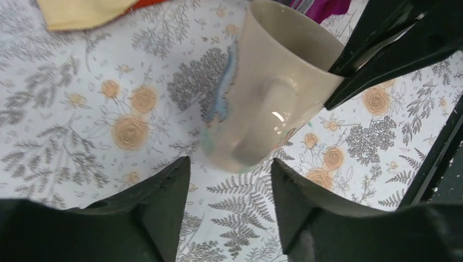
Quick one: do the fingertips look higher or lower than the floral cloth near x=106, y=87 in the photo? lower
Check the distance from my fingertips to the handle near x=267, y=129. approximately 3.6 cm
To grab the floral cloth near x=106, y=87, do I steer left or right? left
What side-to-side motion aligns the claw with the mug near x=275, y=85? 2.7 cm to the right
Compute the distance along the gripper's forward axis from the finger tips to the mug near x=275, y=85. approximately 2.8 cm
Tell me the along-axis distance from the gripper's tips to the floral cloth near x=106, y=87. approximately 13.1 cm
